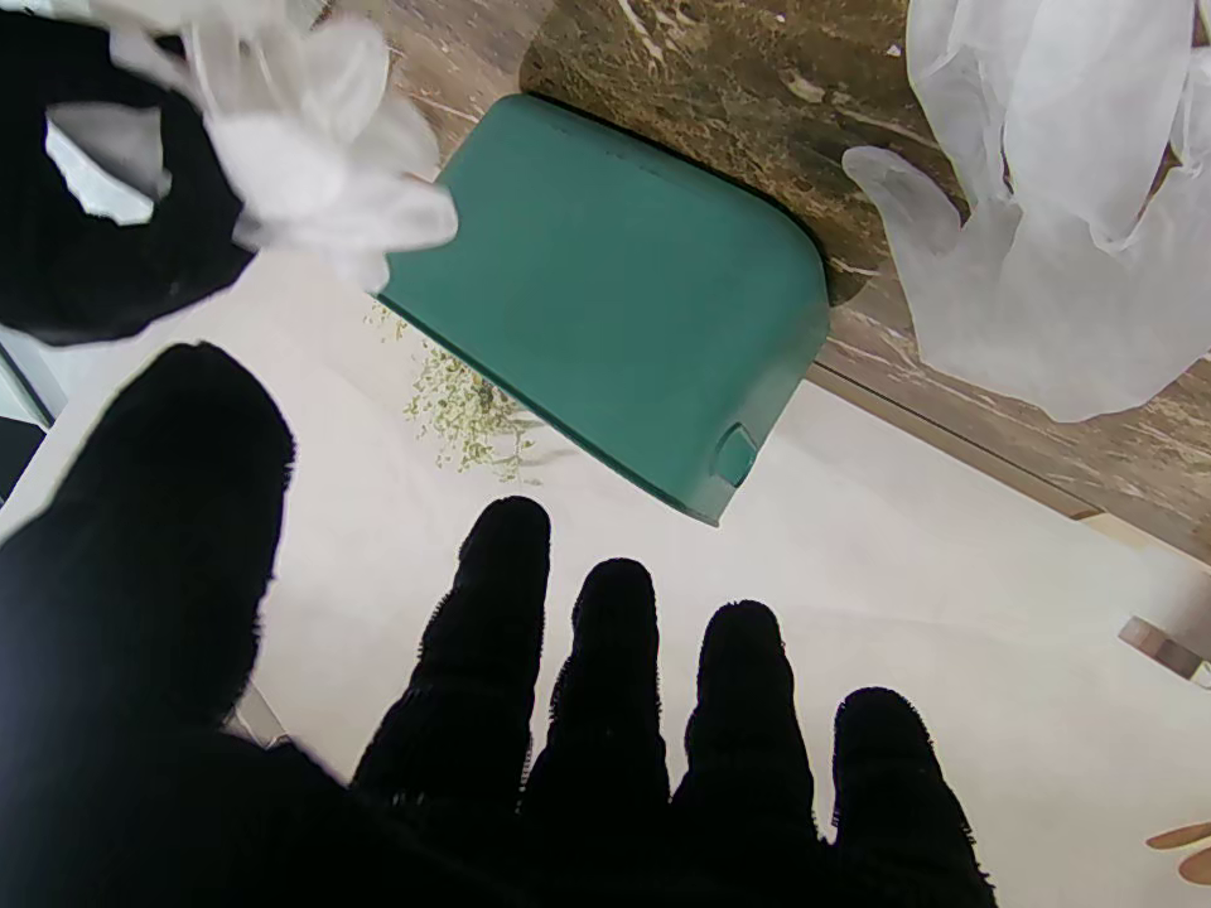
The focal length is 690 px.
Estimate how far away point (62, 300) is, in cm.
20.7
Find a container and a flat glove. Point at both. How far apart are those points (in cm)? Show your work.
Container: at (607, 289), depth: about 34.1 cm
Flat glove: at (1085, 240), depth: about 18.6 cm
Difference in the image plane: about 12.1 cm
Depth difference = 34.1 - 18.6 = 15.5 cm
Total distance = sqrt(difference in the image plane^2 + depth difference^2) = sqrt(12.1^2 + 15.5^2) = 19.7 cm
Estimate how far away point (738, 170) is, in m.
0.324
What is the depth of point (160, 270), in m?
0.207
